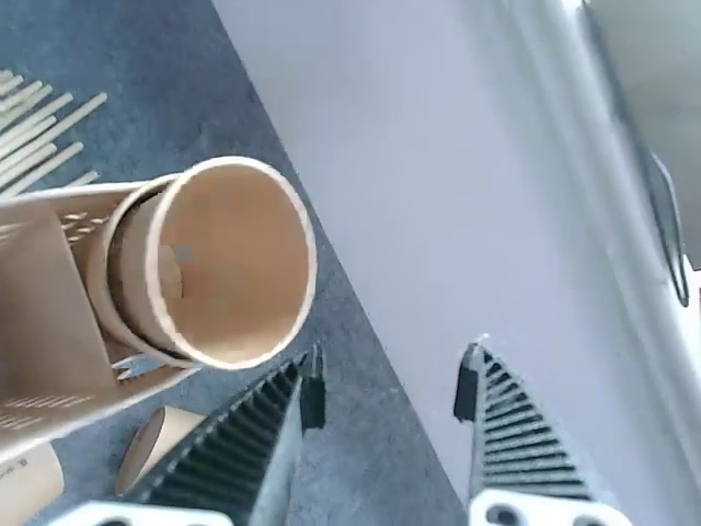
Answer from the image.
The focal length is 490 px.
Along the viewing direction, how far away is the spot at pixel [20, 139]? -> 30.0 cm
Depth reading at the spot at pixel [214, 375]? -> 36.4 cm
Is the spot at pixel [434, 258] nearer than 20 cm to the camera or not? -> no
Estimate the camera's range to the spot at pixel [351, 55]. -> 38.2 cm
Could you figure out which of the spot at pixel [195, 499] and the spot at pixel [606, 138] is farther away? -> the spot at pixel [606, 138]
